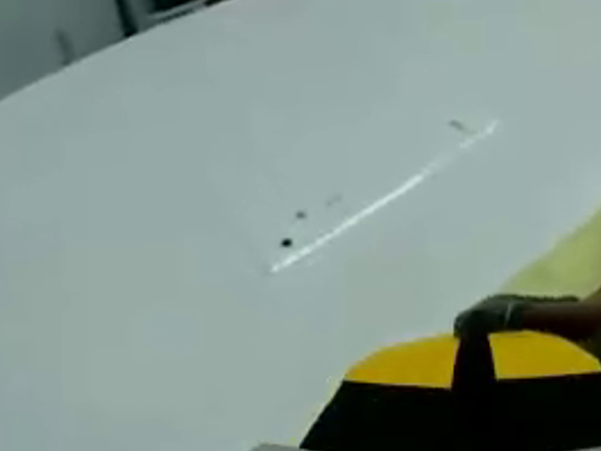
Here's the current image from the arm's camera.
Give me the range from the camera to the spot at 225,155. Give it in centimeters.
52.1 centimeters or so.

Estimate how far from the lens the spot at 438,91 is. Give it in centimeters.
I'd estimate 53.8 centimeters.

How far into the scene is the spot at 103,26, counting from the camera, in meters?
Estimated at 2.212 meters.

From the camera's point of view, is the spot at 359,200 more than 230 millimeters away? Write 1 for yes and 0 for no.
1

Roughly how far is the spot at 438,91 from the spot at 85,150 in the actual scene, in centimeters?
roughly 45.6 centimeters

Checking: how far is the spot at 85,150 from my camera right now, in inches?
Approximately 22.7 inches.

